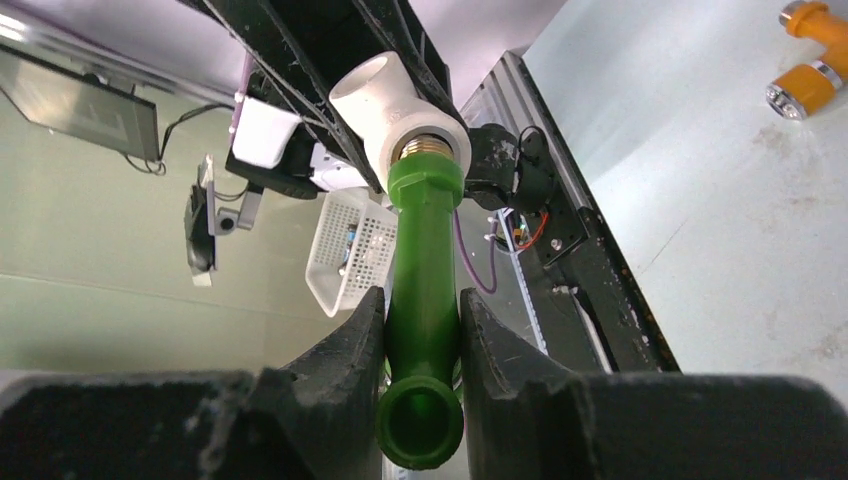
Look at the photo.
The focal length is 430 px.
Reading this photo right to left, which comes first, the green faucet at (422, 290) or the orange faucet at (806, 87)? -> the orange faucet
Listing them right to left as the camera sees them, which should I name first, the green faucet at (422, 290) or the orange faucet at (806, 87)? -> the orange faucet
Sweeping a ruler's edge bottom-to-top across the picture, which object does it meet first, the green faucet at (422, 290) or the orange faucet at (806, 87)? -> the green faucet
